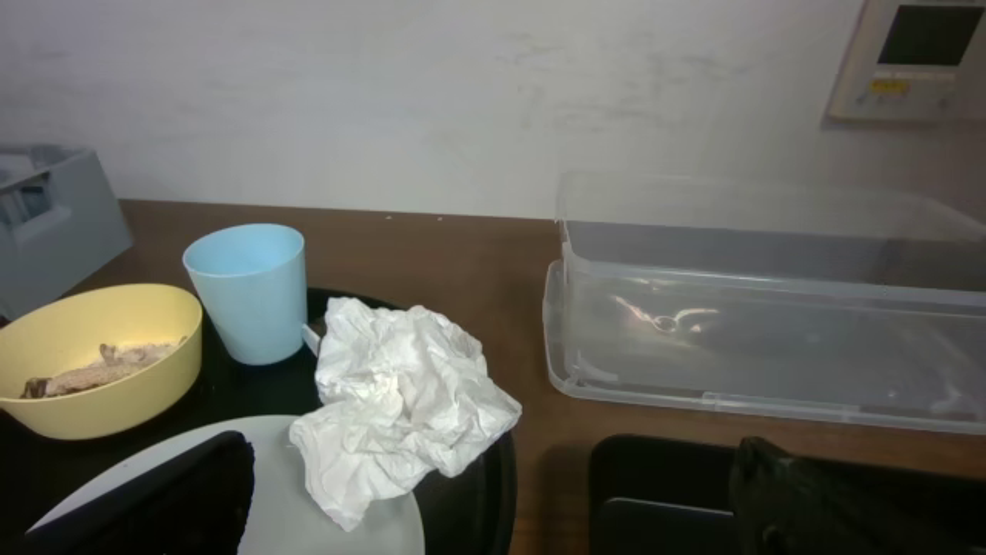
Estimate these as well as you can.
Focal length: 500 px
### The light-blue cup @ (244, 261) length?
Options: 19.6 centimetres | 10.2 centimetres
10.2 centimetres

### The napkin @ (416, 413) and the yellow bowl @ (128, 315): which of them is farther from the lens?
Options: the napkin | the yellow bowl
the yellow bowl

